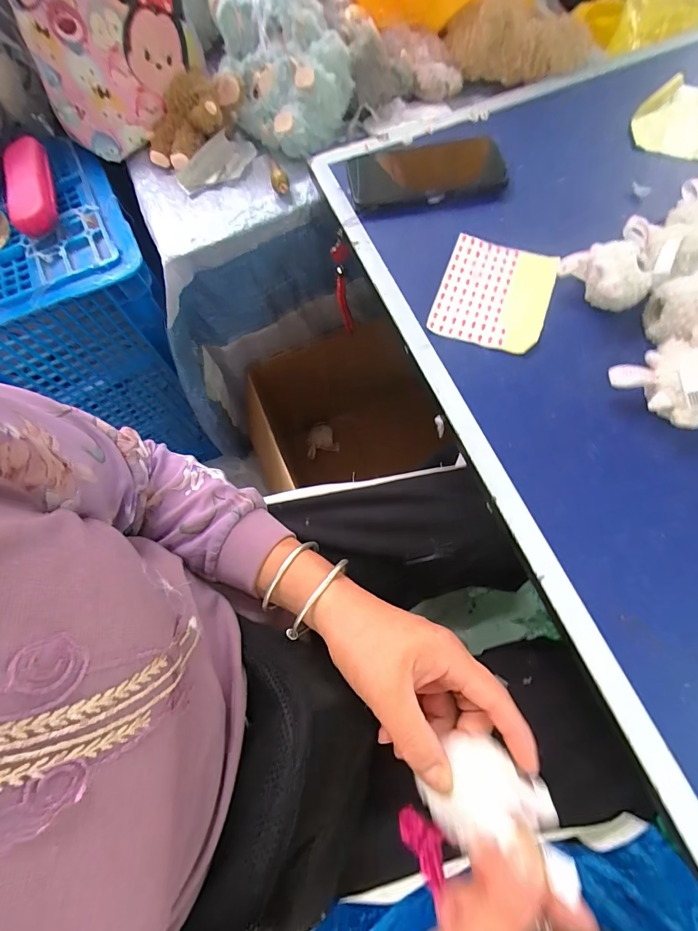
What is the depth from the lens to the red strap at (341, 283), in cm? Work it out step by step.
Edge pixels: (340, 234), (346, 328)
Real span parallel to the image plane ≈ 12.2 cm
Span in pixels = sqrt((346 - 340)^2 + (328 - 234)^2) = 94 px
Focal length ≈ 400 px
Depth = focal length * real span / span in pixels = 400 * 12.2 / 94 = 51.9 cm
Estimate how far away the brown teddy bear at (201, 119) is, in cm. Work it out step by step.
Edge pixels: (216, 74), (170, 169)
Real span parallel to the image plane ≈ 12.9 cm
Span in pixels = sqrt((216 - 170)^2 + (169 - 74)^2) = 106 px
Depth = focal length * real span / span in pixels = 400 * 12.9 / 106 = 48.7 cm
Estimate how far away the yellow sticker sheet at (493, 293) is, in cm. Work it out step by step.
Edge pixels: (441, 281), (547, 309)
Real span parallel to the image plane ≈ 10.5 cm
Span in pixels = sqrt((547 - 441)^2 + (309 - 281)^2) = 110 px
Depth = focal length * real span / span in pixels = 400 * 10.5 / 110 = 38.2 cm
